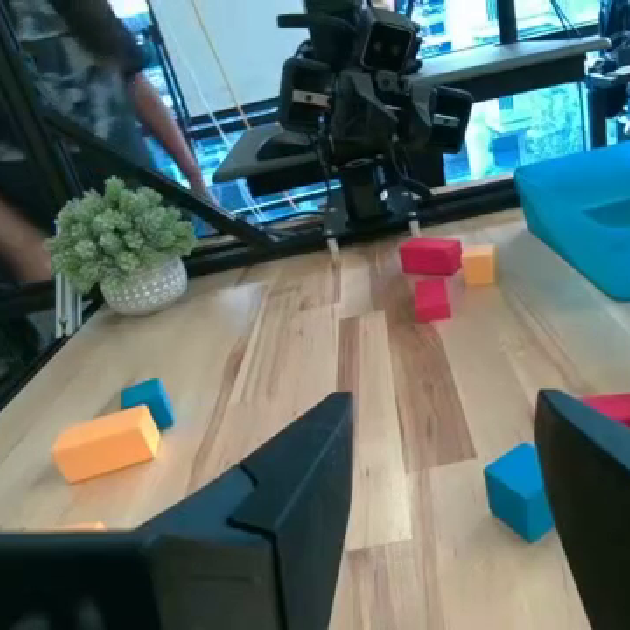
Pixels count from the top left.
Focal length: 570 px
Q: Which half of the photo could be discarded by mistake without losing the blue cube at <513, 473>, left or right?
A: left
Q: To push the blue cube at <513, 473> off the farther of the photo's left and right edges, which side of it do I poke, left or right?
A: right
